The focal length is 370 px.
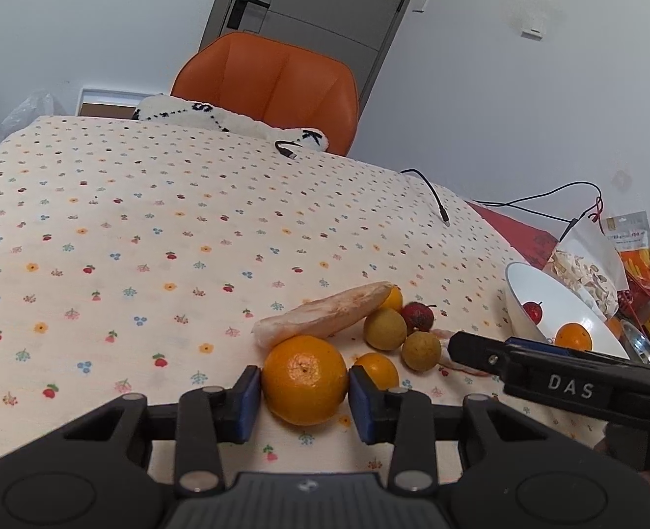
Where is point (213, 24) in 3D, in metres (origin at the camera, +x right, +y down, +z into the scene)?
(-0.463, -1.044, 1.280)

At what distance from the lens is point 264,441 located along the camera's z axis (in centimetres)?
14.5

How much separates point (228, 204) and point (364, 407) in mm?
238

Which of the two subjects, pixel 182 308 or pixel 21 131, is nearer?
pixel 182 308

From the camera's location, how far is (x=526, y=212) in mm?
996

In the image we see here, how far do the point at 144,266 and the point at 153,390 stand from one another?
0.090 metres

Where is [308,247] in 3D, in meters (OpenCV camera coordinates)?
(-0.014, -0.014, 0.297)

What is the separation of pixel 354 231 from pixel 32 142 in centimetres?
35.7

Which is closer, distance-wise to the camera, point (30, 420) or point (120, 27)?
point (30, 420)

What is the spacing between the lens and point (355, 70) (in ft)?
5.449

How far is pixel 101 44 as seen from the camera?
1.129m

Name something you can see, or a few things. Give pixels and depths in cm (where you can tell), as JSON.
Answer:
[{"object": "dark red fruit", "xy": [418, 316], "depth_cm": 23.9}, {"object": "pomelo segment", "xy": [326, 312], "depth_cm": 19.2}, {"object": "red mat", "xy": [517, 231]}, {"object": "big orange", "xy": [305, 377], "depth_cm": 13.7}]

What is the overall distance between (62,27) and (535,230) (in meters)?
1.868

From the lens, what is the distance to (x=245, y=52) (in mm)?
823

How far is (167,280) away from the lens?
0.667ft

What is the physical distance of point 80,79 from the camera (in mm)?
1176

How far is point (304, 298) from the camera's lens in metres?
0.239

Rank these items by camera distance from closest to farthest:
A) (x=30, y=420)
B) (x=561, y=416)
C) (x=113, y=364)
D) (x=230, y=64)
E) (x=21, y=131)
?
(x=30, y=420) → (x=113, y=364) → (x=561, y=416) → (x=21, y=131) → (x=230, y=64)
